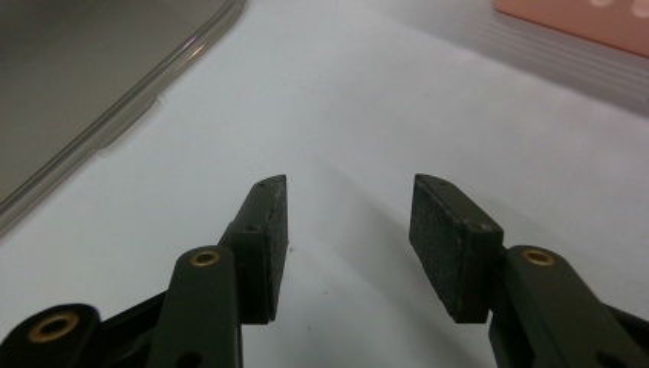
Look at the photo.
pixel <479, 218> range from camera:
0.074 m.
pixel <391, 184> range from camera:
0.136 m.
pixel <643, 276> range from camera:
0.103 m.
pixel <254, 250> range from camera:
0.070 m.
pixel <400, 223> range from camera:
0.128 m.
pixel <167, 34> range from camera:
0.210 m.
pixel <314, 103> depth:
0.164 m.
